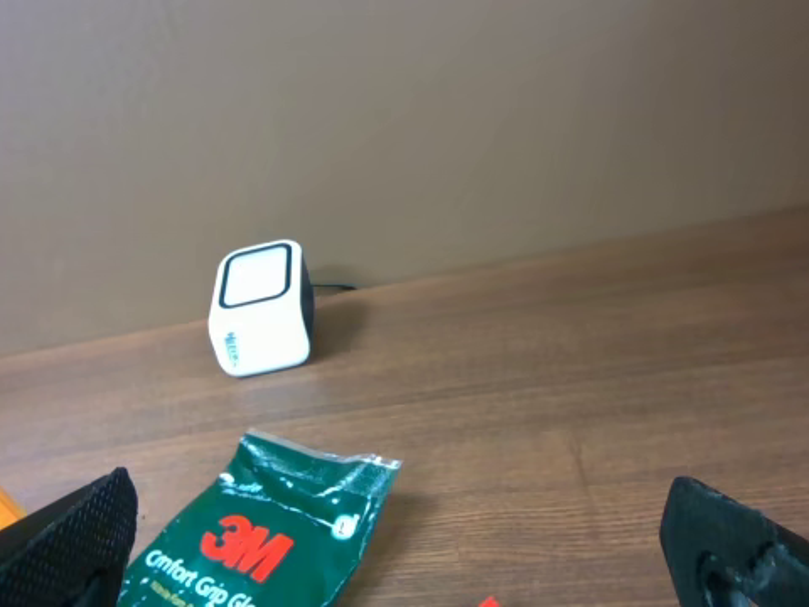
Give me the in-plane correction for aiming the gripper at the teal packet.
Left by 8.1 cm, then down by 18.7 cm

How far ahead along the tool axis is the teal packet from the TCP?
~15.4 cm

